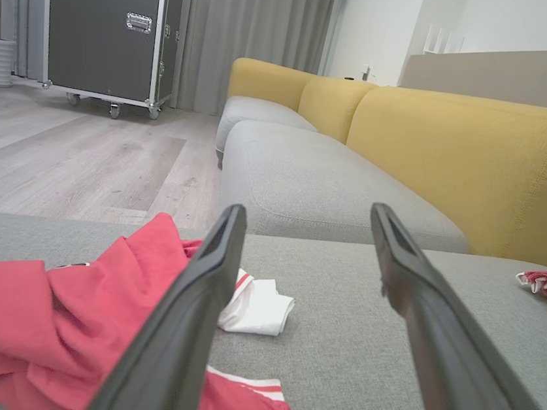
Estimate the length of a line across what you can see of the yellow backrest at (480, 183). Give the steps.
Actual span ~ 39.9 cm
Opposite edges: (468, 241), (498, 101)
Apparent span = sqrt((498 - 468)**2 + (241 - 101)**2) = 143 px
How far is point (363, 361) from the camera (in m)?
0.255
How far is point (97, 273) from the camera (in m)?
0.234
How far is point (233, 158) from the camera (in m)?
1.045
